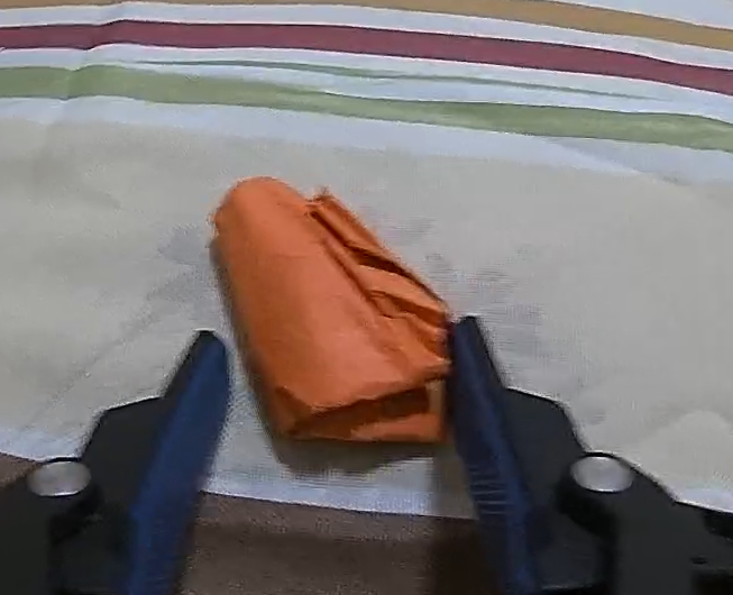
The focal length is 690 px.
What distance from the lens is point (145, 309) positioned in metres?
0.14

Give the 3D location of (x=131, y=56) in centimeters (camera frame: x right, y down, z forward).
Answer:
(-6.4, -6.4, 17.1)

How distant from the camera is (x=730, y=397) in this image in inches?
5.01

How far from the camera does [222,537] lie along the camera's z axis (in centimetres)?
11.4

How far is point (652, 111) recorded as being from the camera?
0.17m

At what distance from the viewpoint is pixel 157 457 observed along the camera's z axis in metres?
0.09

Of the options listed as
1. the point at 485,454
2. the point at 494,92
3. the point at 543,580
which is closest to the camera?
the point at 543,580

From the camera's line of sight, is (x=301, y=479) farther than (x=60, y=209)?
No

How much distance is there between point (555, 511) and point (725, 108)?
13.8 centimetres

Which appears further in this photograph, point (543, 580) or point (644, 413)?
point (644, 413)

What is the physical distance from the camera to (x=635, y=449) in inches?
4.84

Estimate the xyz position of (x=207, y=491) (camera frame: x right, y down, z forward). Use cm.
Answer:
(-2.8, 3.5, 11.8)

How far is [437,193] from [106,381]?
0.264 feet

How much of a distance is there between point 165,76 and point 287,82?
33mm

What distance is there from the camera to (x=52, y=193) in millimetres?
148

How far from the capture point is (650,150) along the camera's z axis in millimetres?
158

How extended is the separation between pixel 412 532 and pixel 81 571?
6.1cm

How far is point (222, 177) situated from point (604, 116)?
96 millimetres

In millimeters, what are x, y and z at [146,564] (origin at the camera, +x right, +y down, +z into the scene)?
(-26, 33, 76)

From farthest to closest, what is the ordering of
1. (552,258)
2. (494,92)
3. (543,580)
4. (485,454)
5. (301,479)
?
(494,92) → (552,258) → (301,479) → (485,454) → (543,580)

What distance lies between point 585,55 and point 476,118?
4.3 cm

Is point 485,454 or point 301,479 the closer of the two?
point 485,454

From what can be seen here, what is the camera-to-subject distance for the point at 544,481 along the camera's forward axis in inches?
3.36
